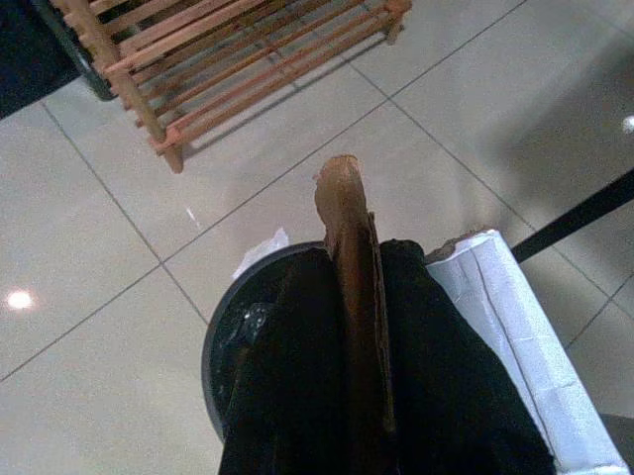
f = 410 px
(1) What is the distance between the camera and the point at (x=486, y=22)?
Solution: 87.1 centimetres
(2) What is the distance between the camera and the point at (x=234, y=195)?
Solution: 72.2 centimetres
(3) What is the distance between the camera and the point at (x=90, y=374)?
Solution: 62.0 centimetres
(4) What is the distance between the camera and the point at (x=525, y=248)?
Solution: 54.5 centimetres
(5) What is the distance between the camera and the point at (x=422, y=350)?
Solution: 6.4 centimetres
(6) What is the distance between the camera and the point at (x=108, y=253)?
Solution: 68.5 centimetres
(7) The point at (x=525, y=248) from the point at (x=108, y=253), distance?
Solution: 65.6 centimetres
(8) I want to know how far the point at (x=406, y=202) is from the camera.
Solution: 72.6 centimetres
